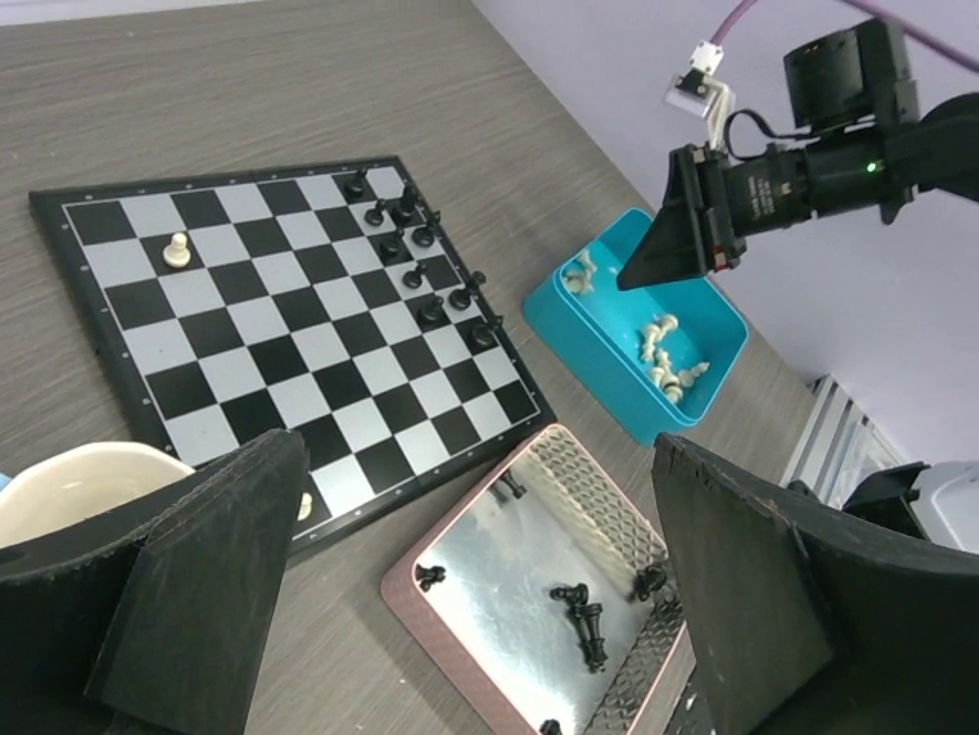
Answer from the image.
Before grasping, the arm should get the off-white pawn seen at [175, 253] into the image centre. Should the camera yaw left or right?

left

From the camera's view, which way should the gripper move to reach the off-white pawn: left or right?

left

